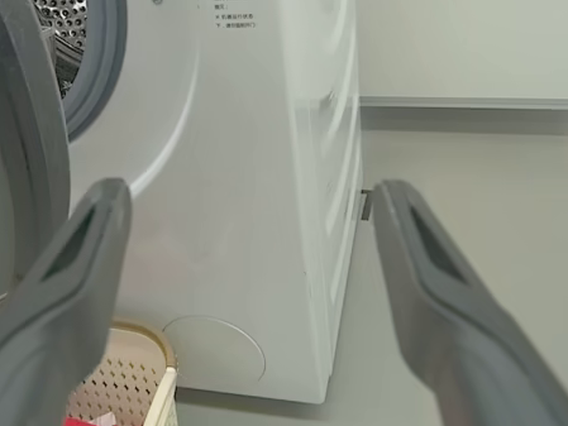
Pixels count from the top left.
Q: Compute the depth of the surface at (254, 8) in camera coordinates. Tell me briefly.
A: Looks like 41.1 cm.
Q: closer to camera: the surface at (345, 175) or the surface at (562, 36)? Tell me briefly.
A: The surface at (345, 175), I think.
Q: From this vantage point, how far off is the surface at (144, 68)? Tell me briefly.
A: Maybe 47.3 cm.
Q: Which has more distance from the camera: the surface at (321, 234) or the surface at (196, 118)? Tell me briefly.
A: The farther one is the surface at (321, 234).
